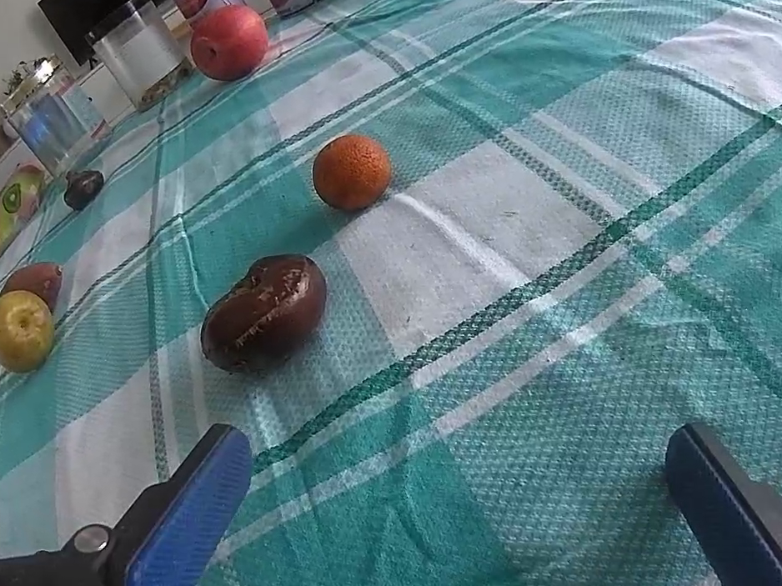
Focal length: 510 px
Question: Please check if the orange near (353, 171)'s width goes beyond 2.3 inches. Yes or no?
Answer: no

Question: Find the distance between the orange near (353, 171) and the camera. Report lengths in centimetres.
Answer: 19.3

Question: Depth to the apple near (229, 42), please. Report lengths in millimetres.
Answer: 353

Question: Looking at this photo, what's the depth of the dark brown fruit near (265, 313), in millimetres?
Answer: 150

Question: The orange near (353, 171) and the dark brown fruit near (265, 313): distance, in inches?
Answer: 2.8

